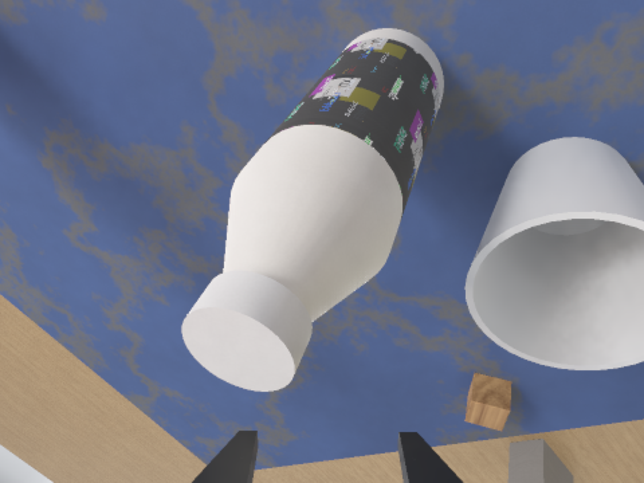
Q1. depth from camera for the block located at (x=489, y=401)
A1. Approximately 33.7 cm.

Q2. From this vantage point, how far off is the bottle located at (x=317, y=208)?
A2. It's about 13.6 cm away.

Q3. Estimate the true distance between the block located at (x=489, y=401) and the cup located at (x=582, y=264).
A3. 13.2 cm

Q4. Which is the far one, the surface at (x=175, y=213) or the surface at (x=97, y=62)?
A4. The farther one is the surface at (x=175, y=213).

Q5. How far does the cup located at (x=582, y=264) lie from the point of view of this shot?
A5. Depth: 24.8 cm.

Q6. How far is the surface at (x=358, y=251) from where the picture was taken?
A6. Looks like 14.2 cm.

Q7. How far is the surface at (x=120, y=138) from where the picture was taken?
A7. I'd estimate 32.6 cm.

Q8. I'd like the distance from the camera to the surface at (x=568, y=129).
A8. Estimated at 23.6 cm.

